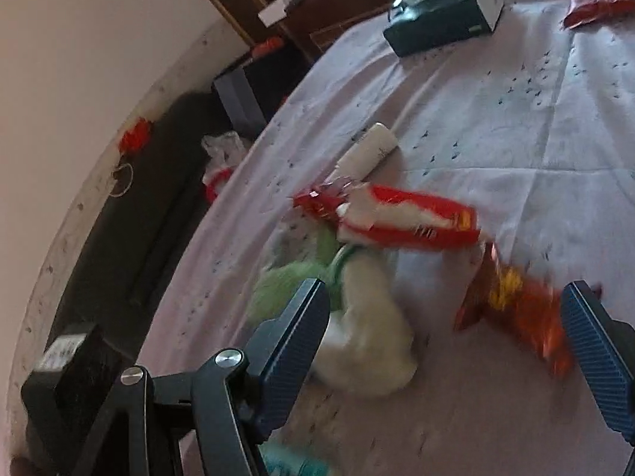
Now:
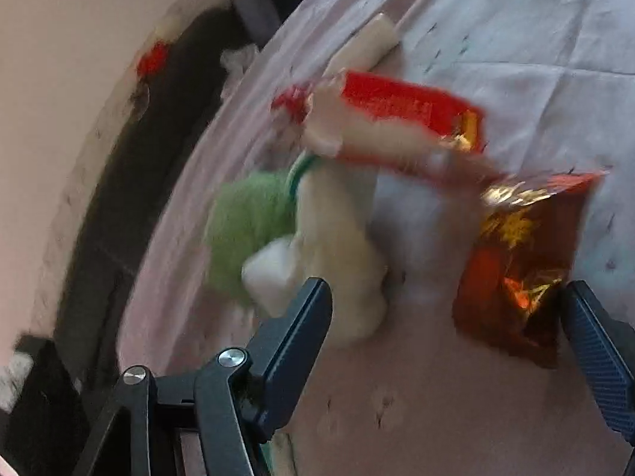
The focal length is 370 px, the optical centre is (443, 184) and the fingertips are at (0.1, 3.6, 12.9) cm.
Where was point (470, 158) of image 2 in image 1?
[469, 245]
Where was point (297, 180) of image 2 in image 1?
[340, 268]
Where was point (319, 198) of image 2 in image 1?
[361, 282]
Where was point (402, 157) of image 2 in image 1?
[417, 247]
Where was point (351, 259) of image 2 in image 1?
[392, 326]
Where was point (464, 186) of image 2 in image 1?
[466, 267]
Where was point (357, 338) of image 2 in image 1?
[396, 388]
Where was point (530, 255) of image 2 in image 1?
[528, 307]
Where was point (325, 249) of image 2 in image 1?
[371, 320]
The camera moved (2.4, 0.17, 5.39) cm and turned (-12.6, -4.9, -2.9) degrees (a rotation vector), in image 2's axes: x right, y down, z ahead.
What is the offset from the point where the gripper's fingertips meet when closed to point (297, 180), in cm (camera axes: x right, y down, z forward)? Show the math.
In image 1: (340, 268)
Lens distortion: small
Without the rotation = (340, 268) rotated by (12.6, 4.9, 2.9) degrees = (374, 180)
Disparity in x = 374 - 297 = 77 px
Pixels from centre = 374 - 443 = -69 px
Depth = (focal length * move right - pixels from centre * move ahead) / disparity = (370 * 2.4 - (-69) * 5.39) / 77 = (888 - (-371.91)) / 77 = 1259.91 / 77 = 16.4 cm
Right of the camera: about -6.8 cm
Down from the camera: about -0.2 cm
Offset = (right, down, depth) - fingertips = (-6.8, -0.2, 16.4) - (0.1, 3.6, 12.9) = (-6.9, -3.8, 3.5) cm
Between the fingers? no
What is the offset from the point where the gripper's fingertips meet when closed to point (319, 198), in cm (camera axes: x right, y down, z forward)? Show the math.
In image 1: (361, 282)
Lens distortion: small
Without the rotation = (361, 282) rotated by (12.6, 4.9, 2.9) degrees = (393, 194)
Disparity in x = 393 - 319 = 74 px
Pixels from centre = 393 - 443 = -50 px
Depth = (focal length * move right - pixels from centre * move ahead) / disparity = (370 * 2.4 - (-50) * 5.39) / 74 = (888 - (-269.5)) / 74 = 1157.5 / 74 = 15.6 cm
Right of the camera: about -5.5 cm
Down from the camera: about 0.6 cm
Offset = (right, down, depth) - fingertips = (-5.5, 0.6, 15.6) - (0.1, 3.6, 12.9) = (-5.6, -3.0, 2.7) cm
Between the fingers? no
